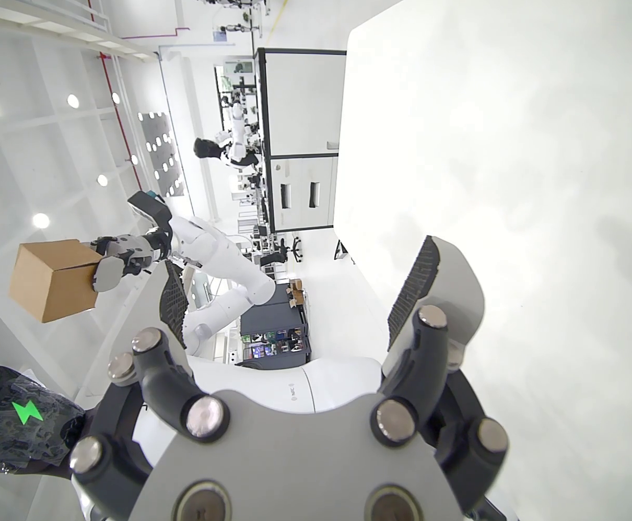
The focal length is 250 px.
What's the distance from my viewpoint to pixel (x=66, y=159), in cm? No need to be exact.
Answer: 399
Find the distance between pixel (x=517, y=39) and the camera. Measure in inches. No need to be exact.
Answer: 9
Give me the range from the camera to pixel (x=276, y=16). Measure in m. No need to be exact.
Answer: 4.37
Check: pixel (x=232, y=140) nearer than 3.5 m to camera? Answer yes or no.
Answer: Yes
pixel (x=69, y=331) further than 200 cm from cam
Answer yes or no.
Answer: Yes
